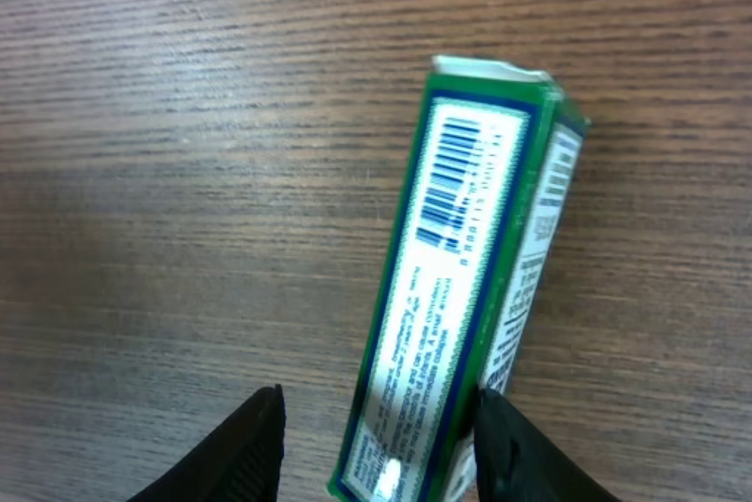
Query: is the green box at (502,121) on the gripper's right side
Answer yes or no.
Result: Yes.
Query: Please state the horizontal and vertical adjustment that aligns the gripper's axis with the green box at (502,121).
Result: Right: 2.1 cm, then up: 5.6 cm.
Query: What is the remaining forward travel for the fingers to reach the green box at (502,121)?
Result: About 0.7 cm.
